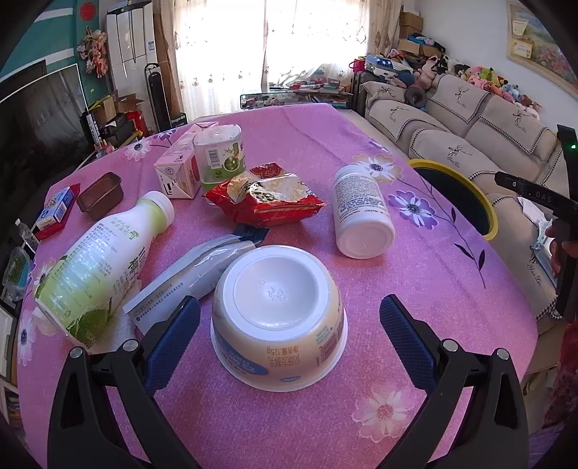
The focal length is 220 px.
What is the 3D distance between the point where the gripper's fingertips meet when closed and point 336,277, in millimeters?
55

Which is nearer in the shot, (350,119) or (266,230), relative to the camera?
(266,230)

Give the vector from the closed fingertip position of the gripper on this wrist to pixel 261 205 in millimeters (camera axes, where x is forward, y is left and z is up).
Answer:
(11, 16, 55)

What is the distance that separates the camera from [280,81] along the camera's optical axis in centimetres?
224.7

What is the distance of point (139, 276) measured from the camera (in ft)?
0.535

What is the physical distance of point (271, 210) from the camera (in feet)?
0.478

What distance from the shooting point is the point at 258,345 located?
8.8 centimetres

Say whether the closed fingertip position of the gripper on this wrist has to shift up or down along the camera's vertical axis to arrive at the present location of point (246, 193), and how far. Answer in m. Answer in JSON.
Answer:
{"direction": "up", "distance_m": 0.068}

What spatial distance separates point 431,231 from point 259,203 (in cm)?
18.4

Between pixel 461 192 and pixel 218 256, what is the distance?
51.9 centimetres

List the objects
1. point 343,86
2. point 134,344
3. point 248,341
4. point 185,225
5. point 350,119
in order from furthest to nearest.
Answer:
point 343,86 > point 350,119 > point 185,225 > point 248,341 > point 134,344

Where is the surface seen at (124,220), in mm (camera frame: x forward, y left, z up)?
(140, 126, 13)

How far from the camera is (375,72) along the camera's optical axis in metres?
1.695

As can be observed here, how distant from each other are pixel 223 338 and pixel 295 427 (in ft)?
0.241

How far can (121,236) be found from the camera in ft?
0.426

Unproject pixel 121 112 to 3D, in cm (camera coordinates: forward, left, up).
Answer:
(135.2, 149.5, 114.4)

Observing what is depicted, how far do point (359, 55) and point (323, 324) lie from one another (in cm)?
308.4

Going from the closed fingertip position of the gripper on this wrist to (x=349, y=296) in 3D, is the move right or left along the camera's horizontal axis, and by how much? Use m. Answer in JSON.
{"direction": "right", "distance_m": 0.047}

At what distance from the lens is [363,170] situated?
19.3 centimetres

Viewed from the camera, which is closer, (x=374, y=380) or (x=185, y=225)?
(x=374, y=380)

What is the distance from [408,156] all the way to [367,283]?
5.367ft

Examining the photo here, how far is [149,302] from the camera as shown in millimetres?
125

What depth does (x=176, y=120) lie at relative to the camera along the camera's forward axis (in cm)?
205.2

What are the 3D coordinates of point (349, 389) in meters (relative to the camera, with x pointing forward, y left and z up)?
(0.112, -0.040, -0.095)

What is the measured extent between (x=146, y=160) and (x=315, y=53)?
274.6cm

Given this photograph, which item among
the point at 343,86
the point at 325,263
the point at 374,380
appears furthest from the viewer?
the point at 343,86
